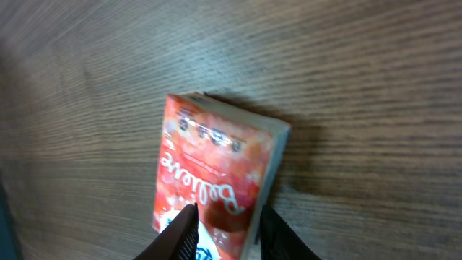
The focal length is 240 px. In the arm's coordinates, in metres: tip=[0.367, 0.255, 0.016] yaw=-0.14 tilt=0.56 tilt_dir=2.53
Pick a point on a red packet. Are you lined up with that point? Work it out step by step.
Red packet: pixel (224, 143)
Where the gripper would land: (228, 215)
Error right in the picture ≈ 0.000 m
Error up in the picture ≈ 0.030 m
Picture right, in the arm's axes = (cos(yaw), sin(yaw)) = (cos(-0.14), sin(-0.14)) = (0.990, -0.140)
Picture up, in the arm's axes = (-sin(yaw), cos(yaw)) = (0.140, 0.990)
Move = error right · picture right + error up · picture up = 0.000 · (0.990, -0.140) + 0.030 · (0.140, 0.990) = (0.004, 0.030) m
New position = tip + move = (0.367, 0.255) + (0.004, 0.030) = (0.371, 0.285) m
Length of the move = √(0.004² + 0.030²) = 0.030 m
Lined up (within 0.02 m)? 0.030 ≥ 0.02, so no
